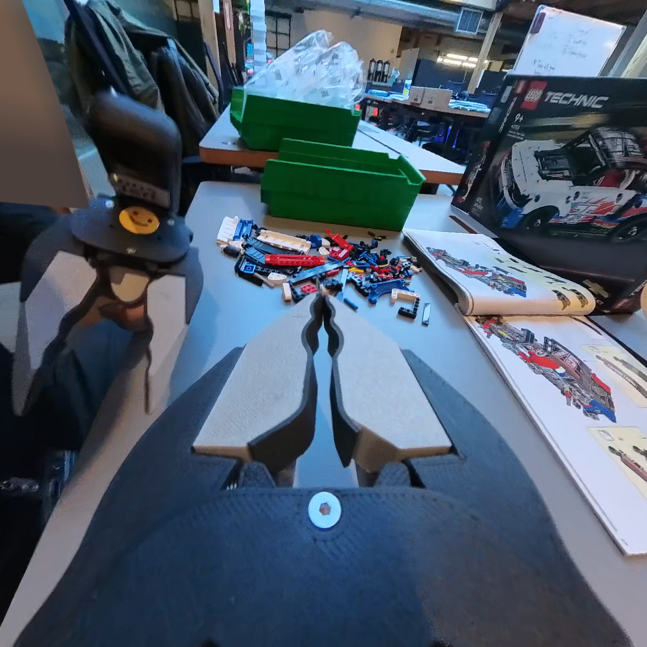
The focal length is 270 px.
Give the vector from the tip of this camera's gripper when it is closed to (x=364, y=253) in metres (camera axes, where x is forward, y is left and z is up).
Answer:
(0.303, -0.070, 0.104)

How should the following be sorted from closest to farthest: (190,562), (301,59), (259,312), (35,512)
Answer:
(190,562), (35,512), (259,312), (301,59)

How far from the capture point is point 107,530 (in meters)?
0.050

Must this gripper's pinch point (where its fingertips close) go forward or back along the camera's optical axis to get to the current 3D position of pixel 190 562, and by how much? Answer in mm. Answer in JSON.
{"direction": "back", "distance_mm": 110}

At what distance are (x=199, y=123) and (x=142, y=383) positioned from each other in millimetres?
1078

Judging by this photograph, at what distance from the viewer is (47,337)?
0.519 feet

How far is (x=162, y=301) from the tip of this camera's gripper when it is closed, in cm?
12.9

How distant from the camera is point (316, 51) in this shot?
0.612 meters

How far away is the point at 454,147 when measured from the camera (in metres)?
2.944

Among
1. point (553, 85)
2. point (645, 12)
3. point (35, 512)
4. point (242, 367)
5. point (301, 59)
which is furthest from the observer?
point (645, 12)

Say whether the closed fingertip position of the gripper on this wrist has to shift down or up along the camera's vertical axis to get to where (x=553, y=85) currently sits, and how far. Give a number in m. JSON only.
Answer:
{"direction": "up", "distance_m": 0.401}

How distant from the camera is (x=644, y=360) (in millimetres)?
340

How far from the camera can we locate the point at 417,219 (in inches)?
24.18

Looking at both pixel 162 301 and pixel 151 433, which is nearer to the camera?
pixel 151 433

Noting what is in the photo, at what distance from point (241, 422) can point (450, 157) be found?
3612mm

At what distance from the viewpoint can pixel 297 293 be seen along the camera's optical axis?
13.74 inches

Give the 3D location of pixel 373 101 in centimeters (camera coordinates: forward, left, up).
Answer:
(398.3, -73.9, 326.1)

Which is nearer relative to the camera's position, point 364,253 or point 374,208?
point 364,253

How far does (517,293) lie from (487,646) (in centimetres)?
42.0

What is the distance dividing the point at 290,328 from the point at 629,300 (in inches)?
21.25

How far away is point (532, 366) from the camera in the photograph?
11.86 inches

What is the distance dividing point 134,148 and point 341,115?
2.110 feet

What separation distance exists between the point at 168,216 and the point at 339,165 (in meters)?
0.530

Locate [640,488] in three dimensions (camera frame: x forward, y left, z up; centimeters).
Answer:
(21.7, -25.3, -13.2)

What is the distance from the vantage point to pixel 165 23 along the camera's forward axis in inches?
178.55

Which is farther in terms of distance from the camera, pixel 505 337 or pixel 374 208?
pixel 374 208

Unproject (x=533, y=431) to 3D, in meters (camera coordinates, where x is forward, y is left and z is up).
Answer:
(0.248, -0.192, -0.099)
